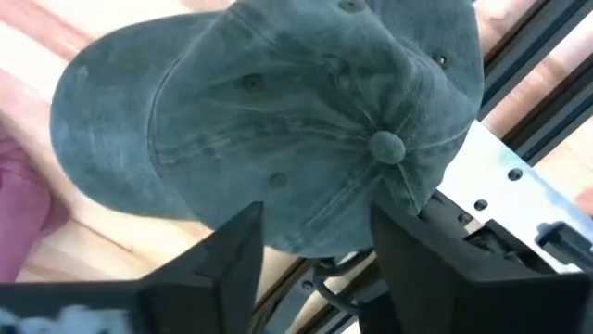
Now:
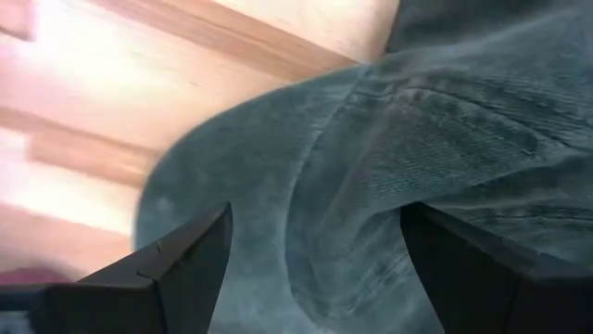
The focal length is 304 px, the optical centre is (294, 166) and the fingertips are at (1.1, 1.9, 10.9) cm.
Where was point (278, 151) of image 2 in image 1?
[165, 51]
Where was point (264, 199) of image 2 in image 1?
[146, 80]
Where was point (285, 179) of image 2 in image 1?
[163, 68]
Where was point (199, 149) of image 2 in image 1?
[117, 41]
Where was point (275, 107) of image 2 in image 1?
[176, 25]
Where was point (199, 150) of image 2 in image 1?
[117, 42]
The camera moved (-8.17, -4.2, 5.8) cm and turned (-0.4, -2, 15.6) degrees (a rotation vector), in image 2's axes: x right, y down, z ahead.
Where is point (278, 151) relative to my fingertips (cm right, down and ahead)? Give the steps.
Match in image 1: (165, 51)
Lens distortion: small
With the camera's turn undone = (165, 51) rotated by (0.4, 2, -15.6) degrees = (151, 87)
Disparity in x = 151 − 278 = -127 px
Pixels from centre = 151 − 294 = -143 px
Depth = (focal length × move right − pixels from centre × move ahead) / disparity = (304 × (-8.17) − (-143) × 5.8) / (-127) = (-2483.68 − (-829.4)) / (-127) = -1654.28 / (-127) = 13.0 cm
Right of the camera = (x − centre x) × depth / focal length = (278 − 294) × 13.0 / 304 = -0.7 cm
Down from the camera = (y − centre y) × depth / focal length = (151 − 166) × 13.0 / 304 = -0.6 cm
From the fingertips = (right, down, depth) − fingertips = (-0.7, -0.6, 13.0) − (1.1, 1.9, 10.9) = (-1.8, -2.5, 2.1) cm
Between the fingers? no
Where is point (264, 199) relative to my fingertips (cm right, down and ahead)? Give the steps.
Match in image 1: (146, 80)
Lens distortion: small
With the camera's turn undone = (146, 80) rotated by (0.4, 2, -15.6) degrees = (141, 120)
Disparity in x = 141 − 264 = -123 px
Pixels from centre = 141 − 294 = -153 px
Depth = (focal length × move right − pixels from centre × move ahead) / disparity = (304 × (-8.17) − (-153) × 5.8) / (-123) = (-2483.68 − (-887.4)) / (-123) = -1596.28 / (-123) = 13.0 cm
Right of the camera = (x − centre x) × depth / focal length = (264 − 294) × 13.0 / 304 = -1.3 cm
Down from the camera = (y − centre y) × depth / focal length = (199 − 166) × 13.0 / 304 = 1.4 cm
From the fingertips = (right, down, depth) − fingertips = (-1.3, 1.4, 13.0) − (1.1, 1.9, 10.9) = (-2.4, -0.5, 2.1) cm
Between the fingers? no
